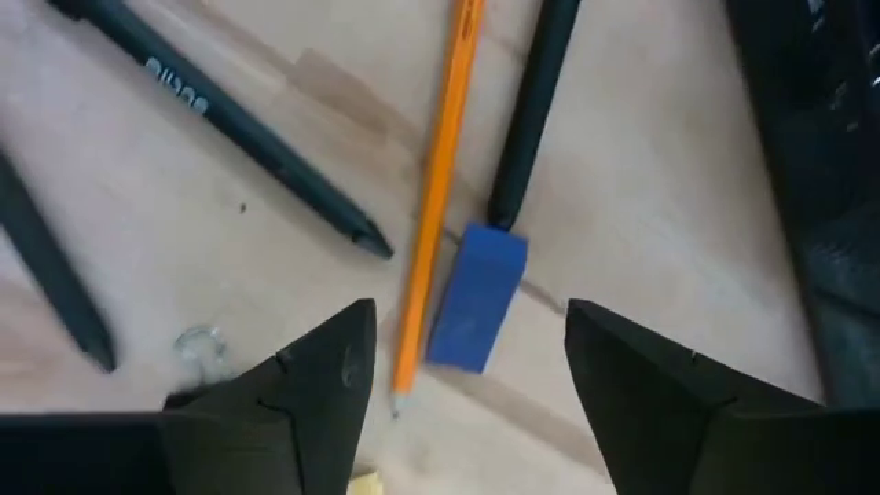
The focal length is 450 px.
**Question:** How distant is the blue eraser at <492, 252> from the gripper fingertips?
a. 0.086 meters
b. 0.039 meters
**Answer:** b

**Question:** Lining up with the black pen at <29, 233> — what's the left/right and up/down move for the gripper?
a. left 0.136 meters, then up 0.012 meters
b. right 0.136 meters, then up 0.012 meters
**Answer:** a

**Question:** Give the lateral move that would center the gripper on the orange pencil.
**Answer:** left 0.010 meters

**Question:** How far forward is the black pen at <29, 233>, measured from the fingertips along where the gripper points?
a. 0.052 meters
b. 0.033 meters
**Answer:** b

